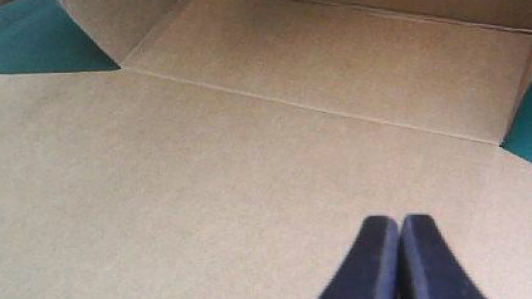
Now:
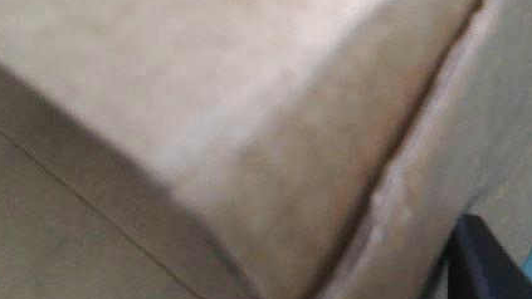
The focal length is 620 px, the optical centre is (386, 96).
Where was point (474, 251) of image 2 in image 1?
on the gripper
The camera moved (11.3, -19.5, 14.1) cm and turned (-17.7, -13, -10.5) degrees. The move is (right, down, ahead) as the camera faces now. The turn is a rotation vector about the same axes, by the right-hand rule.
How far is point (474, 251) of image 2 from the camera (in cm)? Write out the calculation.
Same point in image 1: it moves with the camera, so can't triangulate
Depth ~ 10.0 cm
